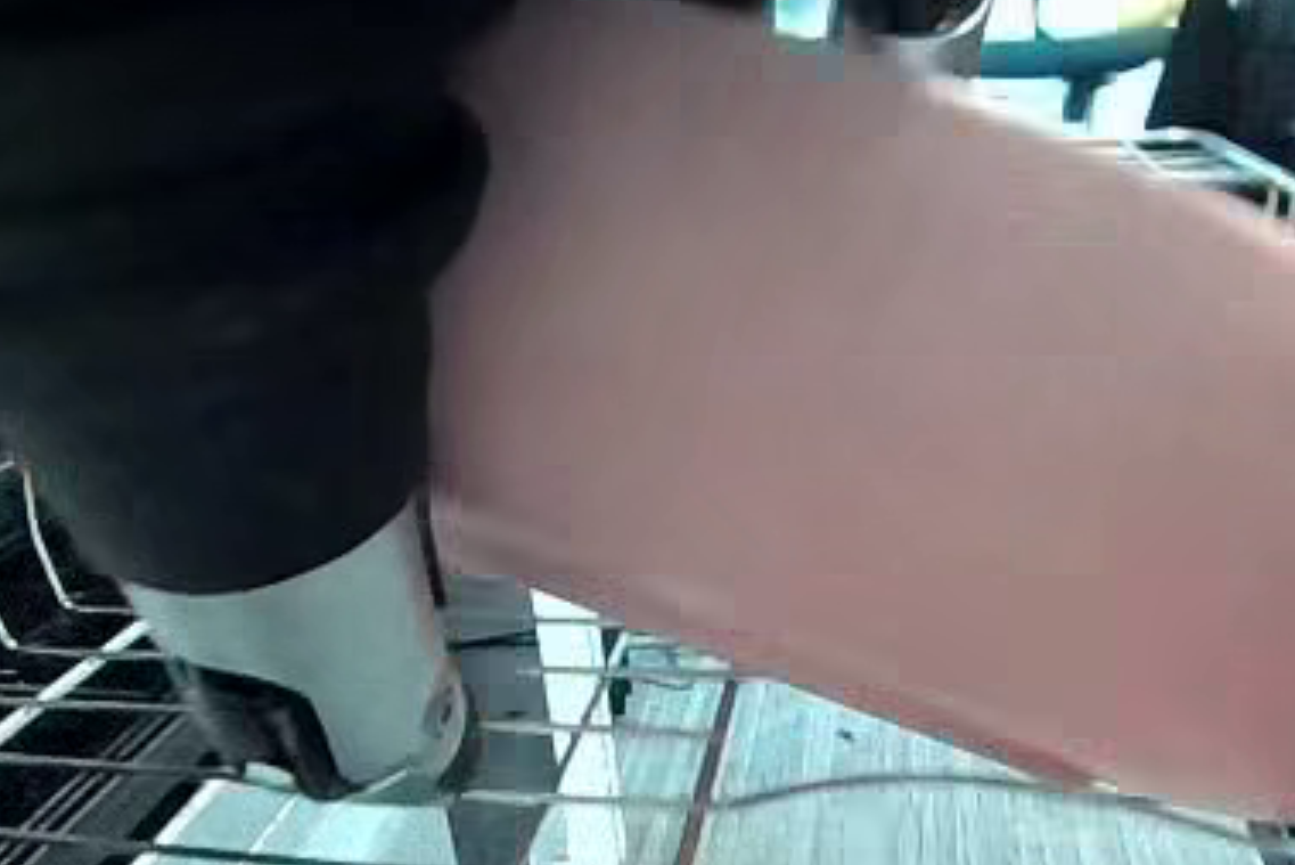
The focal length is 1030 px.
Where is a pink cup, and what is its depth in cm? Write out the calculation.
Pixel: (1016, 453)
Edges: (930, 731), (1130, 167)
Size in the image = √((1130 − 930)² + (731 − 167)²) = 598 px
True size ≈ 4.3 cm
Distance from the camera = focal length × true size / size in the image = 1030 × 4.3 / 598 = 7.4 cm
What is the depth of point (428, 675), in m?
0.08
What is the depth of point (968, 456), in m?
0.07
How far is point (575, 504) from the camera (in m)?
0.07
